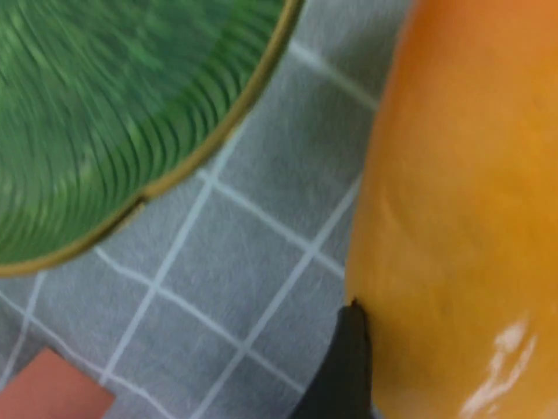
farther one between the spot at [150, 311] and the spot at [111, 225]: The spot at [150, 311]
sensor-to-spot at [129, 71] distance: 16 centimetres
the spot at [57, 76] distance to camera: 17 centimetres
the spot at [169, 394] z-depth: 21 centimetres
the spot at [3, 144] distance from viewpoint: 18 centimetres
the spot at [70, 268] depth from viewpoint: 20 centimetres
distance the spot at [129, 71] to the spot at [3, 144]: 6 centimetres
